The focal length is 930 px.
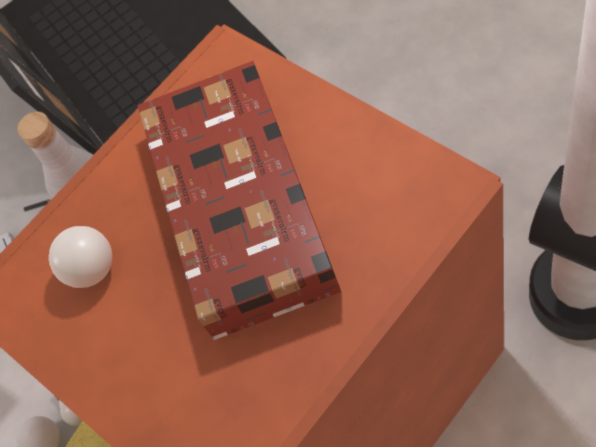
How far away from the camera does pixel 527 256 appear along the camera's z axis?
0.949 metres

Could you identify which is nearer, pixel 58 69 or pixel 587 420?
pixel 587 420

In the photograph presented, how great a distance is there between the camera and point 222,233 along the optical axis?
609 mm

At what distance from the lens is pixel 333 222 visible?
640mm

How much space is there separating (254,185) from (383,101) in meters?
0.485

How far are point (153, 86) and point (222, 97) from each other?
0.496 meters

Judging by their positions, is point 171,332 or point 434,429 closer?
point 171,332

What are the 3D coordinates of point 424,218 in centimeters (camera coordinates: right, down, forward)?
(8.6, -0.3, 62.8)

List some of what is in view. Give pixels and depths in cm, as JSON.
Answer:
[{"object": "laptop", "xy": [103, 55], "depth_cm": 117.6}, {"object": "ball", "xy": [80, 256], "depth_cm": 62.1}]

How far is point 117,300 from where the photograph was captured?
0.645 meters

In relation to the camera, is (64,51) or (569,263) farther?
(64,51)

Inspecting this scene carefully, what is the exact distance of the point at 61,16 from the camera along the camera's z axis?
1224 mm

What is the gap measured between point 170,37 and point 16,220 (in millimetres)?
297

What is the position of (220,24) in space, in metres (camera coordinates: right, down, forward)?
(-0.098, -0.250, 1.163)

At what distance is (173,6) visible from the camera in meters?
1.193

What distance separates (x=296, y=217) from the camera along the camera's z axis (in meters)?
0.603

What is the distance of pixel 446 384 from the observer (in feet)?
2.603

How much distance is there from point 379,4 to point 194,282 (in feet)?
2.135
